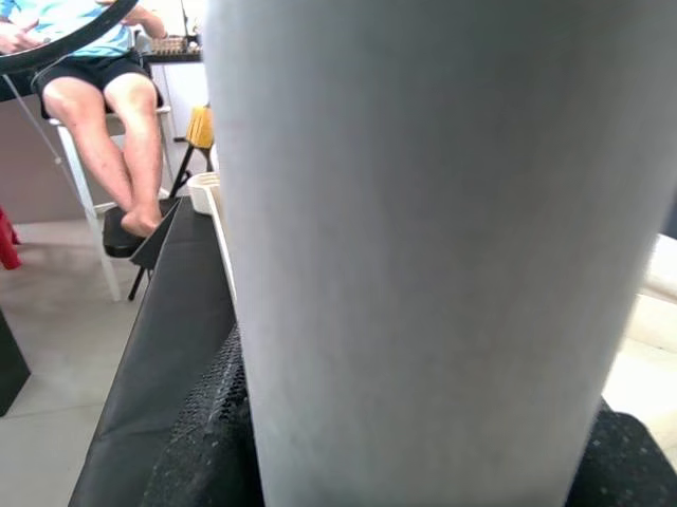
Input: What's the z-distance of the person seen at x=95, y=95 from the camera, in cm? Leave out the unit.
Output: 106.9
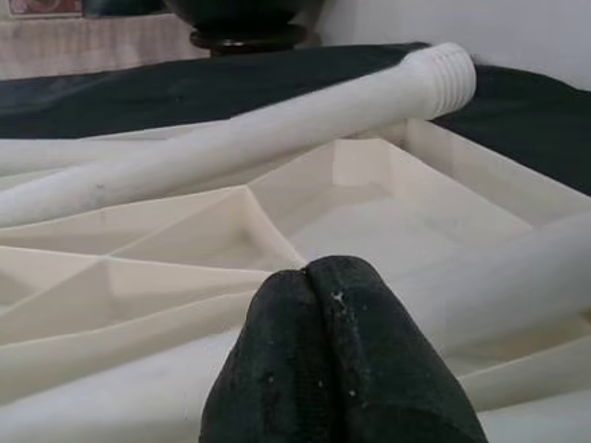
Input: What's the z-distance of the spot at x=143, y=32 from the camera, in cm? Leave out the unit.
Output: 129.7
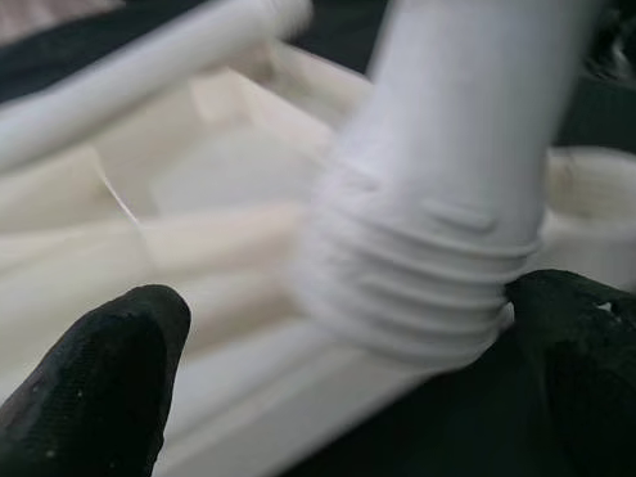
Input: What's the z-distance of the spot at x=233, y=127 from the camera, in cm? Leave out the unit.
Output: 35.5
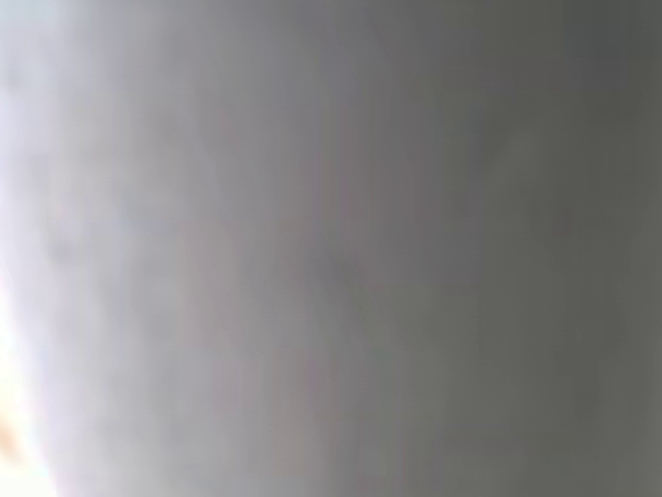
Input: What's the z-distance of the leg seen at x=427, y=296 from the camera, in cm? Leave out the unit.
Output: 4.6
